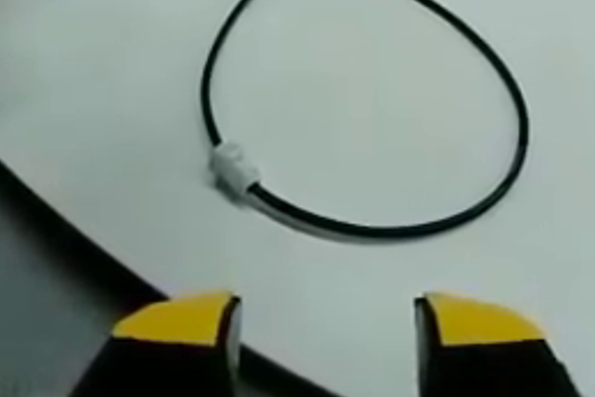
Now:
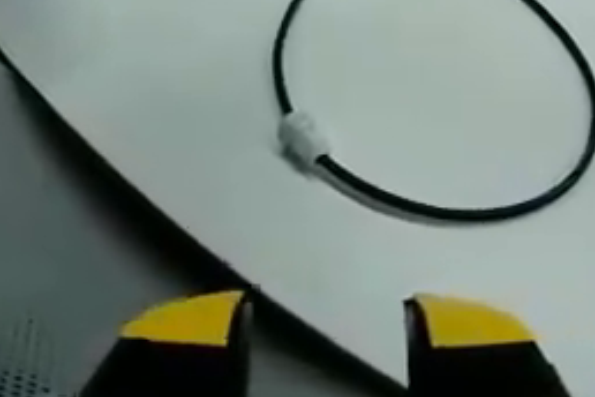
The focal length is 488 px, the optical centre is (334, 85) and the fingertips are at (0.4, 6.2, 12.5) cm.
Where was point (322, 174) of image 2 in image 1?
[254, 202]
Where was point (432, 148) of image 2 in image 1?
[359, 170]
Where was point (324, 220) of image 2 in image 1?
[257, 246]
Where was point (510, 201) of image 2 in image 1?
[440, 216]
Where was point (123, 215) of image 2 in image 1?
[67, 258]
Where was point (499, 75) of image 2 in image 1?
[423, 94]
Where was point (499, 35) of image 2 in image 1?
[422, 55]
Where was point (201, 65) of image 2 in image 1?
[131, 102]
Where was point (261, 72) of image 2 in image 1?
[190, 106]
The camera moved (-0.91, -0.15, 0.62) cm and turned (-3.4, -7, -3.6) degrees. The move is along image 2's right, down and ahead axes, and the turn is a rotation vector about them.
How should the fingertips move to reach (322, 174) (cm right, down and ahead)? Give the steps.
In image 1: (254, 202)
Lens distortion: too large to triangulate
Depth by eye ≈ 27.0 cm
Right of the camera = (x - centre x) * depth / focal length = (322 - 334) * 27.0 / 488 = -0.7 cm
Down from the camera = (y - centre y) * depth / focal length = (174 - 85) * 27.0 / 488 = 4.9 cm
Offset = (right, down, depth) - fingertips = (-0.7, 4.9, 27.0) - (0.4, 6.2, 12.5) = (-1.1, -1.3, 14.5) cm
Between the fingers? no
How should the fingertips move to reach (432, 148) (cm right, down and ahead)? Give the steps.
In image 1: (359, 170)
Lens distortion: small
Without the rotation = (359, 170) rotated by (3.4, 7, 3.6) degrees = (414, 145)
Disparity in x = 414 - 432 = -18 px
Pixels from centre = 414 - 334 = 80 px
Depth = (focal length * move right - pixels from centre * move ahead) / disparity = (488 * (-0.91) - 80 * 0.62) / (-18) = (-444.08 - 49.6) / (-18) = -493.68 / (-18) = 27.4 cm
Right of the camera = (x - centre x) * depth / focal length = (432 - 334) * 27.4 / 488 = 5.5 cm
Down from the camera = (y - centre y) * depth / focal length = (148 - 85) * 27.4 / 488 = 3.5 cm
Offset = (right, down, depth) - fingertips = (5.5, 3.5, 27.4) - (0.4, 6.2, 12.5) = (5.1, -2.7, 14.9) cm
Between the fingers? no
